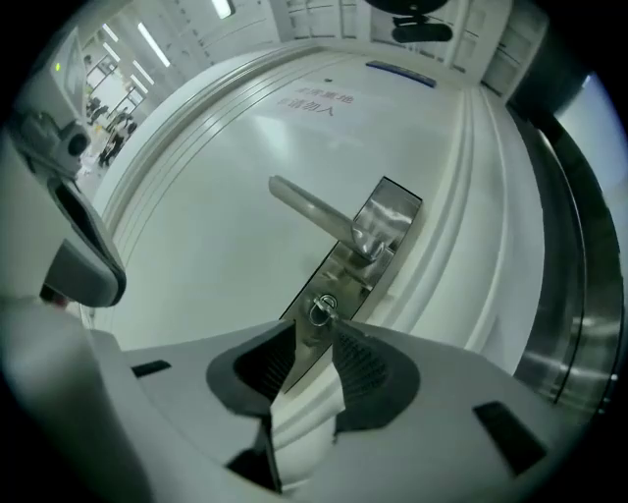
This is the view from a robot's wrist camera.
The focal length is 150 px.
| straight-line distance point (365, 308) to point (229, 146) (centimeters) | 41.3 |
| point (321, 142) distance from viewpoint (centimeters) | 23.8 |
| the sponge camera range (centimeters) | Not visible |
| lock plate pixel | (382, 228) |
